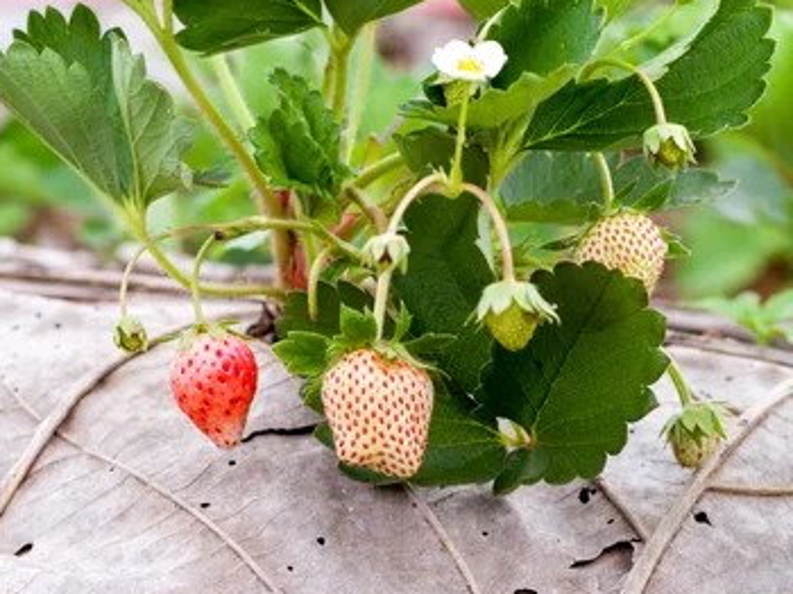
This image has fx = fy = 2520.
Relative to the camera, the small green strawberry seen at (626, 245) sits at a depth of 65.6cm.
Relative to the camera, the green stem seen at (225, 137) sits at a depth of 71.5cm.
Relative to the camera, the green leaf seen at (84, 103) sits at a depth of 67.7cm.
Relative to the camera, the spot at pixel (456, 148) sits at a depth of 64.6cm.
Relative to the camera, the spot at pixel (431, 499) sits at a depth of 70.4cm.
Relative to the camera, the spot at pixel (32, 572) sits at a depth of 67.6cm.
